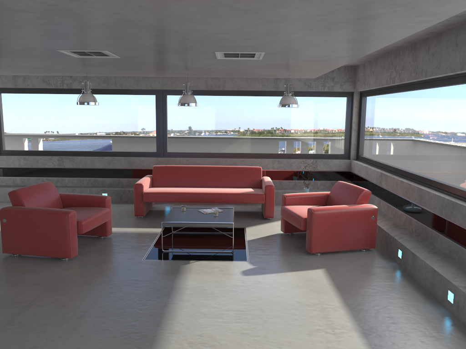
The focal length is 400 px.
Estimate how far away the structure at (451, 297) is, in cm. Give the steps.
Endpoints: (448, 289), (452, 304)
Real size ≈ 14.7 cm
Size in the image = √((452 - 448)² + (304 - 289)²) = 16 px
Distance from the camera = focal length × real size / size in the image = 400 × 14.7 / 16 = 367.5 cm
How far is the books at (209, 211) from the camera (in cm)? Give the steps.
Endpoints: (199, 211), (221, 209)
Real size ≈ 35.6 cm
Size in the image = √((221 - 199)² + (211 - 209)²) = 22 px
Distance from the camera = focal length × real size / size in the image = 400 × 35.6 / 22 = 647.3 cm
